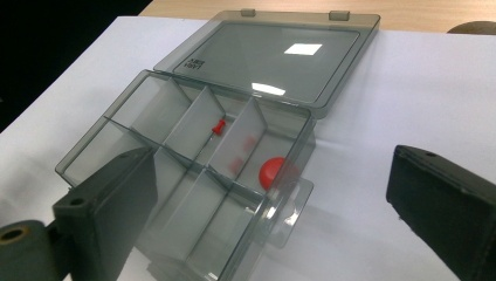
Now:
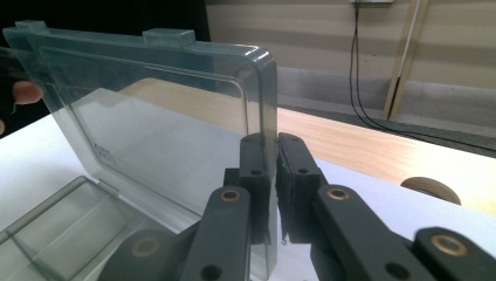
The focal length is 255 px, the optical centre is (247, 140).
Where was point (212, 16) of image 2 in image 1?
out of view
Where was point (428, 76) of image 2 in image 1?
out of view
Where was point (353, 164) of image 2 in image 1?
[389, 28]
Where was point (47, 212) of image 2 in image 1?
[108, 122]
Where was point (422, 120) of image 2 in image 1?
out of view
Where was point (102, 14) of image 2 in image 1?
out of view
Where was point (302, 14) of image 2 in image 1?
out of view
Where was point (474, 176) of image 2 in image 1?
out of view
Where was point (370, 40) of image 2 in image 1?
out of view
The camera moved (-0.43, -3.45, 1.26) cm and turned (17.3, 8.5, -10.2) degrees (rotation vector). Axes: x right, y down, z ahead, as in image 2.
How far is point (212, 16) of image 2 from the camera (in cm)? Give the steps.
Same point in image 1: out of view, so can't triangulate
Estimated depth ~ 149.5 cm
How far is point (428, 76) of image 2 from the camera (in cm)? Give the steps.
Same point in image 1: out of view, so can't triangulate
Estimated depth ~ 118.3 cm
